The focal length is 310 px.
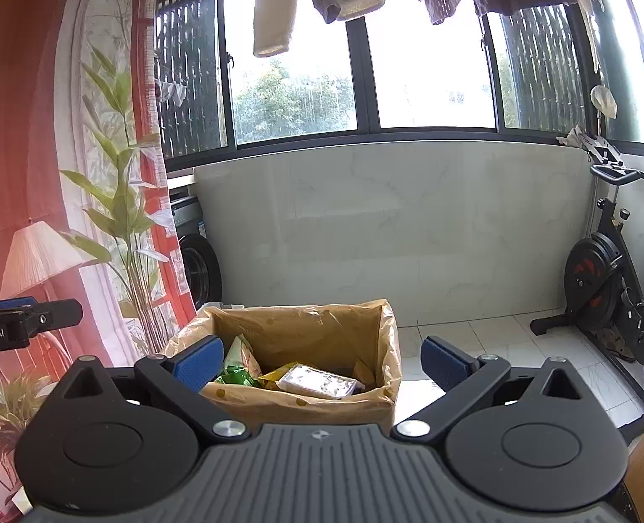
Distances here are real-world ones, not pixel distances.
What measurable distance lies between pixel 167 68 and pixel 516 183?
2093mm

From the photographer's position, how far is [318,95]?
1.462 meters

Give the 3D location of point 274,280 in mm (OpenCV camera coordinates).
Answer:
(-250, 102, 1647)

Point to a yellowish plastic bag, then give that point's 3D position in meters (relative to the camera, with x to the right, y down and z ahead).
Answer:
(381,341), at (0.072, 0.097, 0.366)

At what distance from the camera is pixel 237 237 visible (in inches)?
62.43

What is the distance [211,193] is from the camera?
152.8 cm

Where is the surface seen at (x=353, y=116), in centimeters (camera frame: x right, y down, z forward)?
(16.3, -74.2, 148.1)

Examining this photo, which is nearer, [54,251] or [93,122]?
[54,251]

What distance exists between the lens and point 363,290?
1624 mm

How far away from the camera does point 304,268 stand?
5.286 ft

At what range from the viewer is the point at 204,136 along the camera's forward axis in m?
1.606

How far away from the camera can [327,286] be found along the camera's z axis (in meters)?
1.633

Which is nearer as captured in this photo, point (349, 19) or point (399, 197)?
point (349, 19)

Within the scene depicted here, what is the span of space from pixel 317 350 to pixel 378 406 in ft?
0.692

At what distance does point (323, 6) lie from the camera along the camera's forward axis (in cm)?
65.9

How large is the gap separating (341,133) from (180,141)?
3.106 ft

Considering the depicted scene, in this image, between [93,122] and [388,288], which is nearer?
[93,122]

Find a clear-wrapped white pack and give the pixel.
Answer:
[320, 381]

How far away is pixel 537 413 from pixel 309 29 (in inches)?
71.10
